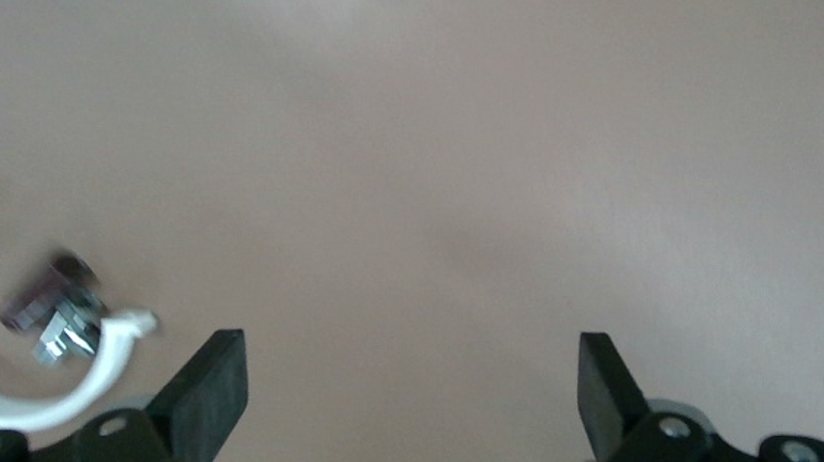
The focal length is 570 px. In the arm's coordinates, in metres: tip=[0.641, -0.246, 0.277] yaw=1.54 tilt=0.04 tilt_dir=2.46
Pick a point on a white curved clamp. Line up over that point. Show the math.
White curved clamp: at (29, 417)
Spot straight below the gripper: (426, 211)
Gap right in the image: about -0.310 m
Gap up in the image: about -0.155 m
Image right, in the arm's axes = (cos(yaw), sin(yaw)) = (cos(1.54), sin(1.54)) = (0.031, 1.000)
Image up, in the arm's axes = (-sin(yaw), cos(yaw)) = (-1.000, 0.031)
Move = gap right * image right + gap up * image up = -0.310 * (0.031, 1.000) + (-0.155) * (-1.000, 0.031) = (0.145, -0.315) m
Target = tip + move = (0.641, -0.246) + (0.145, -0.315) = (0.786, -0.561) m
Length of the move = sqrt(0.145^2 + (-0.315)^2) = 0.347 m
Lined up before the move (within 0.02 m)? 0.347 >= 0.02, so no
